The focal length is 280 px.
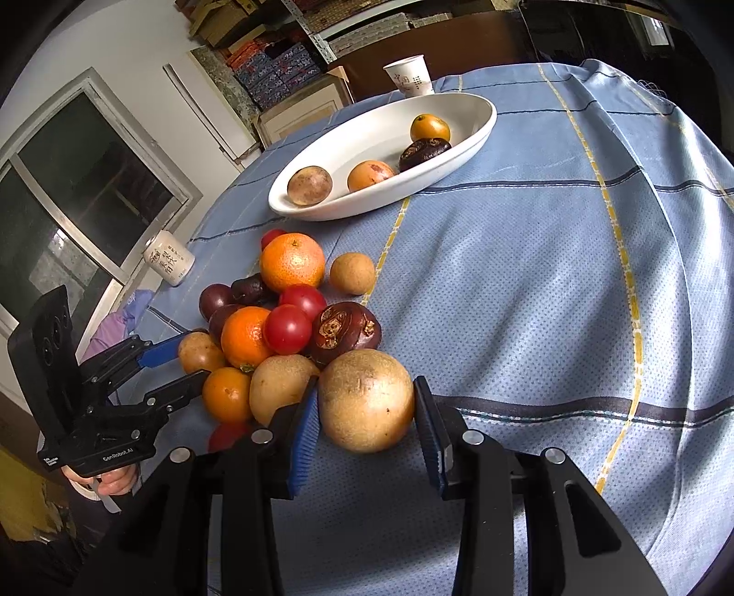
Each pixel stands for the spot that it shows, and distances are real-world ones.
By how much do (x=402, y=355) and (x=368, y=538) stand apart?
9.4cm

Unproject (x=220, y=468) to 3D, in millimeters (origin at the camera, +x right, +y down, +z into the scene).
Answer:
(-44, 46, 65)

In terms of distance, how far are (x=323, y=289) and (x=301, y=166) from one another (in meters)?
0.222

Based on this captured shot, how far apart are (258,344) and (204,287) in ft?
0.791

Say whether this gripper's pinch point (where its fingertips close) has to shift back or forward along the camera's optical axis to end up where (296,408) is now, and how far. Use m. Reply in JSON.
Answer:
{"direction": "back", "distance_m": 0.033}

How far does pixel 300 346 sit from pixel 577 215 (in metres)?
0.189

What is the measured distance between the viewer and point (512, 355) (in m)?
0.117

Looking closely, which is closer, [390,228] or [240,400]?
[240,400]

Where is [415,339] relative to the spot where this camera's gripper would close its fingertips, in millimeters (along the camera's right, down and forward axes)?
(23, -22, 19)

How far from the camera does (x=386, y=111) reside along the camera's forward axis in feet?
1.058

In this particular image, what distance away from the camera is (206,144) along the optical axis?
46.03 inches

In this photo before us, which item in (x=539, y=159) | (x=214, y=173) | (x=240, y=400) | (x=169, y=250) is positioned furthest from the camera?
(x=214, y=173)

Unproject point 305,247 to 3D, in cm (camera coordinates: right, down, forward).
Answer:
(-4.4, -4.5, 18.9)

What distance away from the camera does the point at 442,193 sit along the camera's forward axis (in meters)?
0.207

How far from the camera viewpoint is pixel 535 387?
0.346ft

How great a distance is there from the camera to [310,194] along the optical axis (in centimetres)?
25.5

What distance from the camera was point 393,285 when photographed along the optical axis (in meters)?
0.177

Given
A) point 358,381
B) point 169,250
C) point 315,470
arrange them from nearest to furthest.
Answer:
point 358,381
point 315,470
point 169,250

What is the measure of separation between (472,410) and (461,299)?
6.3cm

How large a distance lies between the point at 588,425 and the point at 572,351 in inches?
1.44

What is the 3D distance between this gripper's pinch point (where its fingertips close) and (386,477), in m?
0.042

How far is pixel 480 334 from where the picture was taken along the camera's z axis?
133mm

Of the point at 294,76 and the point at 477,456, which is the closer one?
the point at 477,456

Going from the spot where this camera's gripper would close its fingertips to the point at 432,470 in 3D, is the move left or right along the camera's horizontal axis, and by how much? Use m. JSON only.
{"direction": "right", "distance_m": 0.018}

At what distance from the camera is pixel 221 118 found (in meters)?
1.180

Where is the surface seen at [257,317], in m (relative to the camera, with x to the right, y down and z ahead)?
(-0.067, 0.003, 0.161)
